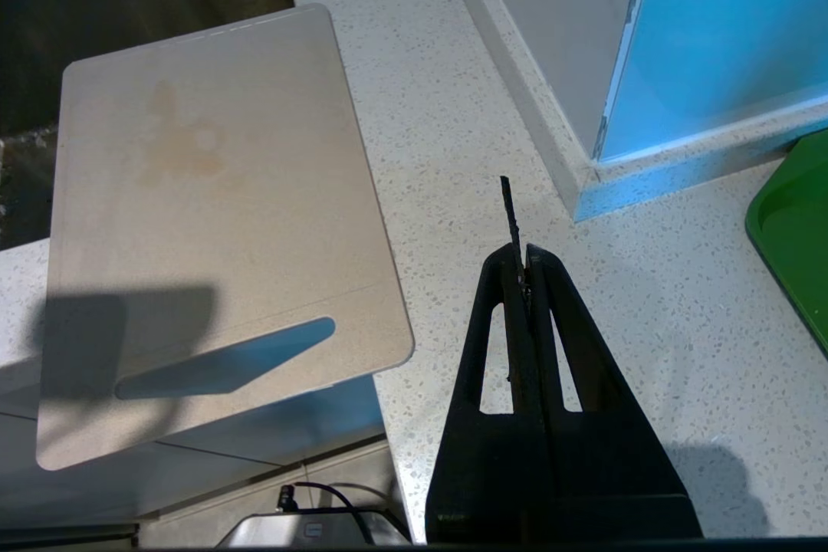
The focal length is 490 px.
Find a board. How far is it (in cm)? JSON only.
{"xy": [206, 215], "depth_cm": 38.3}
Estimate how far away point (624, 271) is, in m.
0.355
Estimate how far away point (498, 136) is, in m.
0.412
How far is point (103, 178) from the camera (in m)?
0.400
